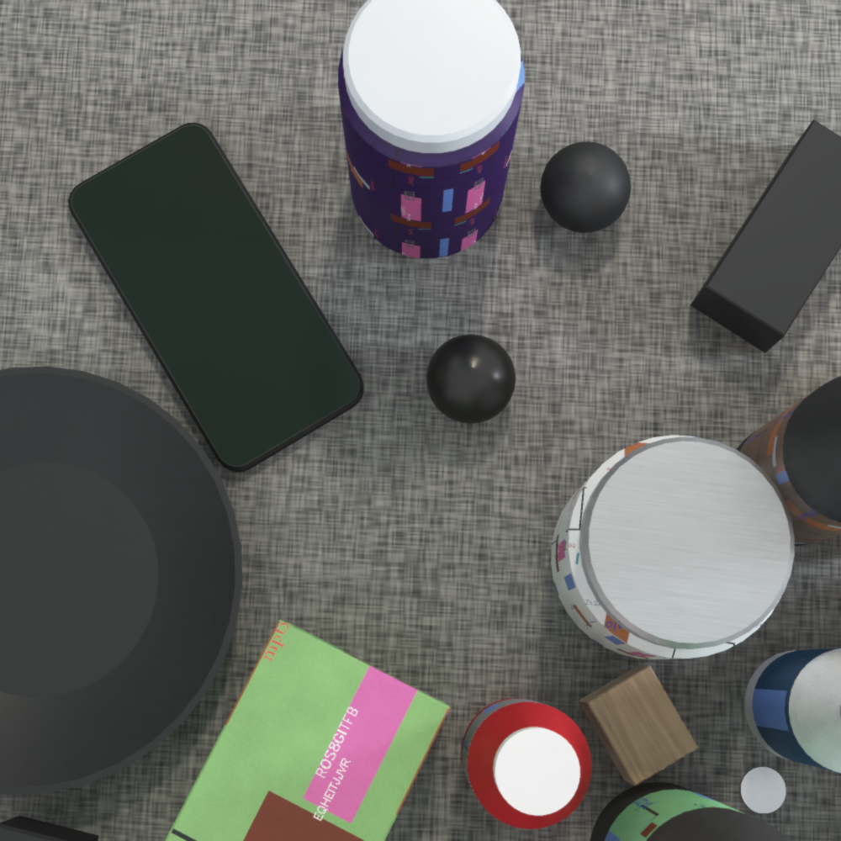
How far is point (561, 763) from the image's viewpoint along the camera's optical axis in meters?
0.524

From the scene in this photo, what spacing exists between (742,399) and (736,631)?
0.479 ft

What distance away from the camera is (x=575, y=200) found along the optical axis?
2.088 ft

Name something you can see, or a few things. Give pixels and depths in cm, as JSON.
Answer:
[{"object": "ball", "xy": [585, 187], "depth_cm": 63.4}, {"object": "block", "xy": [638, 724], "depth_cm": 60.3}]

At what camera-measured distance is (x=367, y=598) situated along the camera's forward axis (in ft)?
2.110

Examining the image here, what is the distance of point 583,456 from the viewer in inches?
25.75

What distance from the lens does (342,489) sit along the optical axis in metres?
0.651

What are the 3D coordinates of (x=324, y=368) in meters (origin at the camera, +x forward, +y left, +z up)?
(0.651, 0.042, 0.023)

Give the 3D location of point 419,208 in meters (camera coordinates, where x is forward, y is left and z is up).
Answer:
(0.591, 0.001, 0.084)

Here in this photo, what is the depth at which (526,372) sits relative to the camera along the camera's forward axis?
660mm

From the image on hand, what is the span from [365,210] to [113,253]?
11.6 cm

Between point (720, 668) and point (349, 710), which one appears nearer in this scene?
point (349, 710)

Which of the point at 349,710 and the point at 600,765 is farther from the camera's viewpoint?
the point at 600,765

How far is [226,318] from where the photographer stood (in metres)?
0.655

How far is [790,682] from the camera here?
0.569 m

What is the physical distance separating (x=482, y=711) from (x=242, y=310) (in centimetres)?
20.3

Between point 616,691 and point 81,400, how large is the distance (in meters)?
0.258

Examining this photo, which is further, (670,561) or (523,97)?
(523,97)
